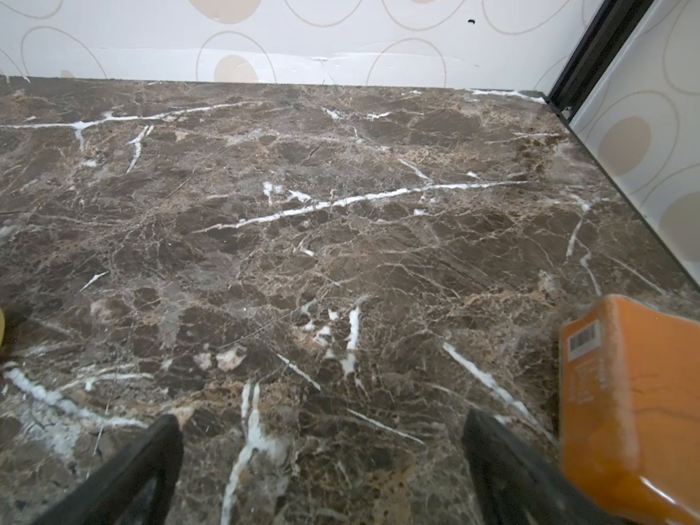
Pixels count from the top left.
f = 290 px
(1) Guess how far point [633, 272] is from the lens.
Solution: It's 8.8 inches away.
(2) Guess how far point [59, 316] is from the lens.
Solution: It's 6.4 inches away.
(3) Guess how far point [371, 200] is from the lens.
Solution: It's 9.5 inches away.
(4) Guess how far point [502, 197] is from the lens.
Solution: It's 10.1 inches away.
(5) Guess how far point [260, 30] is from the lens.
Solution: It's 13.4 inches away.
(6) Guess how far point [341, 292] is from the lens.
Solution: It's 7.6 inches away.
